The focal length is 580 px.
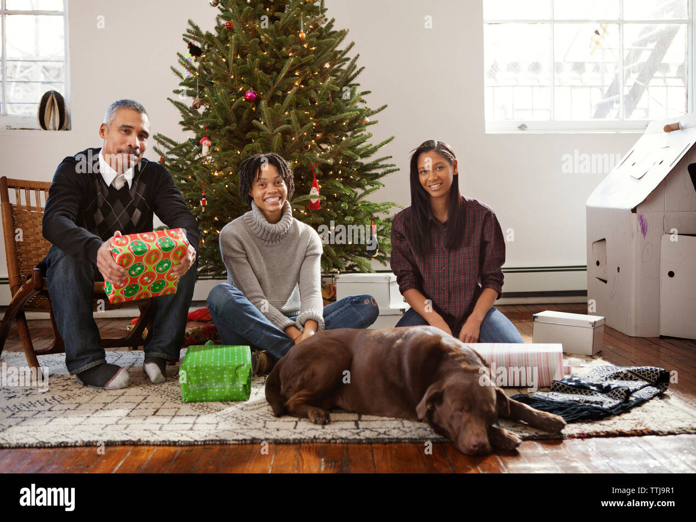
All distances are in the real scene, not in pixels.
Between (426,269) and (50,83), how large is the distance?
3321mm

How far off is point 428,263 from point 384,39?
238 centimetres

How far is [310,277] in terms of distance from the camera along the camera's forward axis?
2.39m

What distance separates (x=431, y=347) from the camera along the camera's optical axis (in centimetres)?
155

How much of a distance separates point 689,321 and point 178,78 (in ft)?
11.4

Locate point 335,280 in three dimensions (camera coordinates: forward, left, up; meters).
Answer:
(2.91, 0.06, -0.10)

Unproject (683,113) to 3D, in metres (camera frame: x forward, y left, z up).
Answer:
(4.37, -2.52, 1.11)

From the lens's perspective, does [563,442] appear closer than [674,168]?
Yes

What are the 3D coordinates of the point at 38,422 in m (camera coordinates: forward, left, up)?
(1.75, 0.93, -0.49)

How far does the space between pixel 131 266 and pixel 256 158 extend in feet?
2.29

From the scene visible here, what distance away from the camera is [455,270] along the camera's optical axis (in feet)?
7.45

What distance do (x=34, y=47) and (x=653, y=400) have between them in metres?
4.39

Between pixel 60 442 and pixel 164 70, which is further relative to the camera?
pixel 164 70

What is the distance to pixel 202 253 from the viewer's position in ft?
9.69

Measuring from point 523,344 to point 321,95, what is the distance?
1.60 m

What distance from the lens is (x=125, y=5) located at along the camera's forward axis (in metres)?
3.98

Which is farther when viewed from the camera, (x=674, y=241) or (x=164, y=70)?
(x=164, y=70)

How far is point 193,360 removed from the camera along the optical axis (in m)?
1.90

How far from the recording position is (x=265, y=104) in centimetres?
279

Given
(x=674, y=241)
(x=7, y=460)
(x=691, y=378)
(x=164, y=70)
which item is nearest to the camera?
(x=7, y=460)

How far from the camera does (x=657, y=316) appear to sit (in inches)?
117

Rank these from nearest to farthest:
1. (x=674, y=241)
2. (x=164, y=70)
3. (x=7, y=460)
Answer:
1. (x=7, y=460)
2. (x=674, y=241)
3. (x=164, y=70)

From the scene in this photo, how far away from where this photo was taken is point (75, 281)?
210cm
